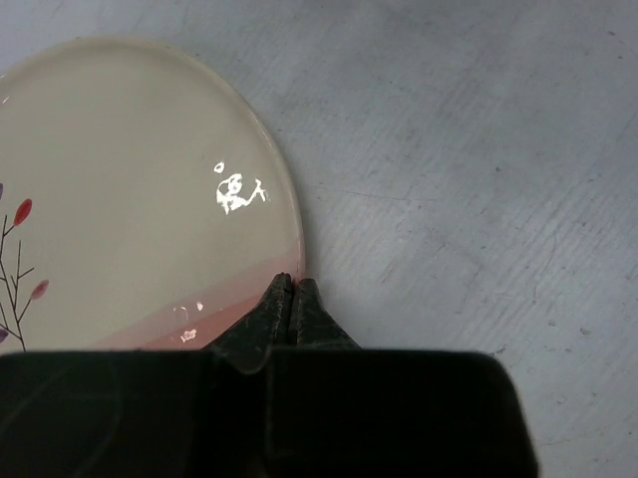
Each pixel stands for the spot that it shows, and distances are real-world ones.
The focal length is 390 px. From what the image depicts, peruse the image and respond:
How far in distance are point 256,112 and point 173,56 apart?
0.147 feet

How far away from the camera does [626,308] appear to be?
0.15m

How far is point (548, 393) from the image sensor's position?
152 mm

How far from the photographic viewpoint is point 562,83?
0.16m

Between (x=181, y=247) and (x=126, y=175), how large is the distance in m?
0.04

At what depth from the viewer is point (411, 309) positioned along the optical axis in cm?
16.4

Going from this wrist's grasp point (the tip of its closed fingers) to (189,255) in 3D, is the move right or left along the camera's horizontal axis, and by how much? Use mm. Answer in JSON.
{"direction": "left", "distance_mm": 48}

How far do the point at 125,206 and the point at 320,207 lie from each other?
89mm

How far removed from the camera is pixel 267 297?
118 mm

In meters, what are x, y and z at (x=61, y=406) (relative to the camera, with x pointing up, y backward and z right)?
(-0.013, -0.031, -0.020)

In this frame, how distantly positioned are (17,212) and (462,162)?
21.0 cm

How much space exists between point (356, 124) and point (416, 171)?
34 millimetres

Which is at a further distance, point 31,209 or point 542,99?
point 31,209

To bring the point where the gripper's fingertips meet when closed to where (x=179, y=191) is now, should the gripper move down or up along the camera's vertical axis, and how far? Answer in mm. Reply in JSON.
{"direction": "up", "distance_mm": 39}

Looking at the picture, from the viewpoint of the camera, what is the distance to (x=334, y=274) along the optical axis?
0.560 feet

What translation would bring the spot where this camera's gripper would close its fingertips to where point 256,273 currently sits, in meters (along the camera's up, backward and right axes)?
(0.004, -0.015, -0.018)

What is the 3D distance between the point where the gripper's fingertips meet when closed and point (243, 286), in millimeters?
28

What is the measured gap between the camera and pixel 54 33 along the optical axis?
0.20m

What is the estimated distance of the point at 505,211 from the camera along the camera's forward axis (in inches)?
6.29

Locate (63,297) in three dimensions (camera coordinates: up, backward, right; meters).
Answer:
(-0.025, -0.181, -0.116)

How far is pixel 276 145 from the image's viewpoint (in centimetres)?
17.2

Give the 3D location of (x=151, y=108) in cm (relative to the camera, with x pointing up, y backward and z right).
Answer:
(6.2, -17.8, -7.4)

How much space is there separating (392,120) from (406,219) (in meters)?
0.04

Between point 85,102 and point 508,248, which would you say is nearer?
point 508,248

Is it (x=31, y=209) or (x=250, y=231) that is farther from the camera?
(x=31, y=209)
